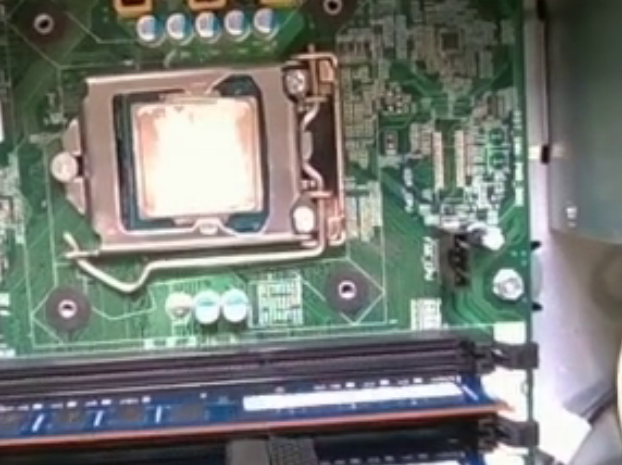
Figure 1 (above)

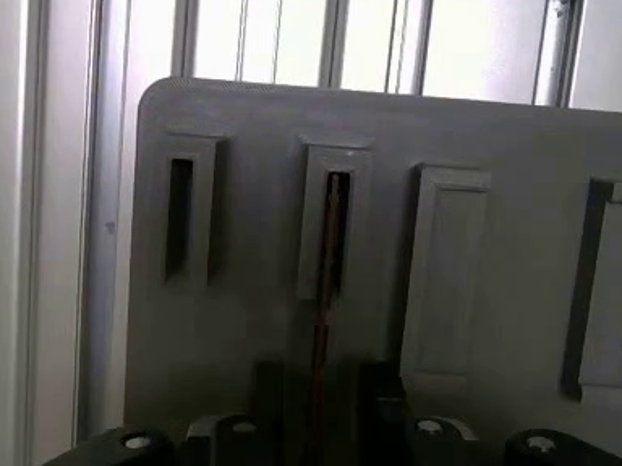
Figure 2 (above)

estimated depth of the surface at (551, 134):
16.6 centimetres
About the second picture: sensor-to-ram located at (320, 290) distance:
16.2 centimetres
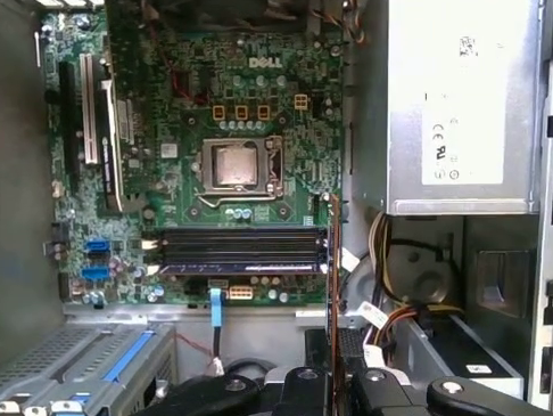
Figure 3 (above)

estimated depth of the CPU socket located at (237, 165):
37.4 centimetres
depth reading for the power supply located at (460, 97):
22.9 centimetres
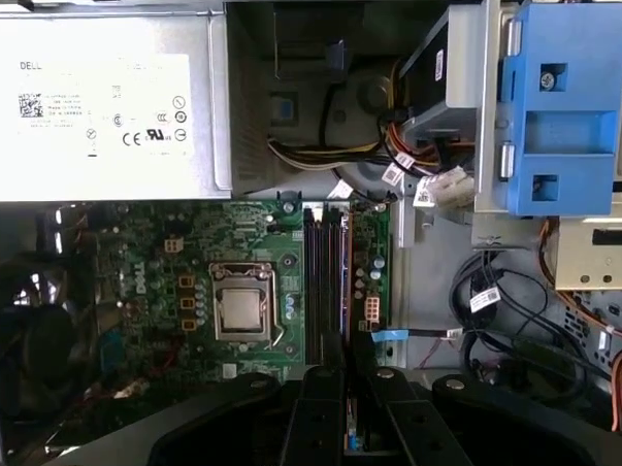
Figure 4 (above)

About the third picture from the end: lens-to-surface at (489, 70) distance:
17.1 centimetres
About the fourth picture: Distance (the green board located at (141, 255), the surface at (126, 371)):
10.3 centimetres
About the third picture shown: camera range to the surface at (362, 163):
32.3 centimetres
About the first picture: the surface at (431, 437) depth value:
22.9 centimetres
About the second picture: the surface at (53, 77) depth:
16.8 centimetres
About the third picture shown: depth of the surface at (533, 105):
22.7 centimetres
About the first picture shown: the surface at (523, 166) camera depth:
23.8 centimetres
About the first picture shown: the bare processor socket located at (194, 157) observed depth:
22.1 centimetres
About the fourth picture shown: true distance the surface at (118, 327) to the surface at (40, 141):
20.6 centimetres
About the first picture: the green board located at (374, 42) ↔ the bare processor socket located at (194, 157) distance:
5.6 centimetres
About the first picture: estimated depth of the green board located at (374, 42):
22.9 centimetres
